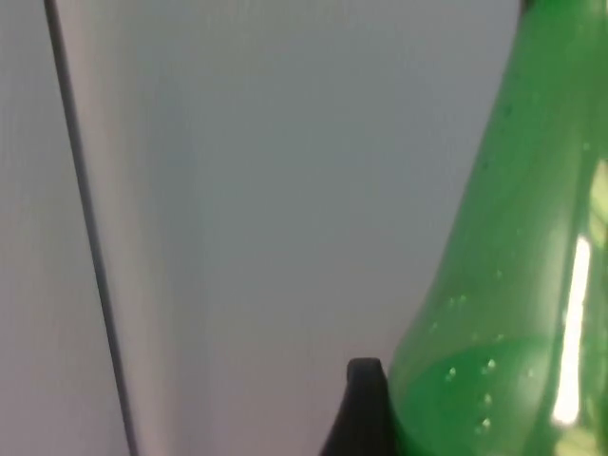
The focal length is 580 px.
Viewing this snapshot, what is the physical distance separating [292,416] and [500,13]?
7.62 inches

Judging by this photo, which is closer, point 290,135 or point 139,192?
point 139,192

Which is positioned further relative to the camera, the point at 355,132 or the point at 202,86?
the point at 355,132

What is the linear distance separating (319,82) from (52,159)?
9.6cm

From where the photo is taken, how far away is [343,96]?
22.1 cm

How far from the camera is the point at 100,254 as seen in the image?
18.0 centimetres

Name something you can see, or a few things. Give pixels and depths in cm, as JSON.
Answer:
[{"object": "grey partition wall", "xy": [237, 190], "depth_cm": 20.3}]

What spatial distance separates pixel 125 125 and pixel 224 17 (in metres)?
0.047

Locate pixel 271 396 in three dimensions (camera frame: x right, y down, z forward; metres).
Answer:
(-0.015, 0.063, 0.233)

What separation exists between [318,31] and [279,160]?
4.7cm

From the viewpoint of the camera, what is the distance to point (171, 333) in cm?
20.0

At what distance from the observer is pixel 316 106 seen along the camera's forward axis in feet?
0.704

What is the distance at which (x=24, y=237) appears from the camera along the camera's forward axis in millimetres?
165

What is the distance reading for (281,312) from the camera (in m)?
0.227

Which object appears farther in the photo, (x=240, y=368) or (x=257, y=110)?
(x=240, y=368)

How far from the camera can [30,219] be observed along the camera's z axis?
6.50 inches

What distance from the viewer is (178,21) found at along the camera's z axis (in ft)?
0.582

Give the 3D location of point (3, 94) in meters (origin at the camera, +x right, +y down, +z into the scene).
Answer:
(-0.080, -0.038, 0.154)
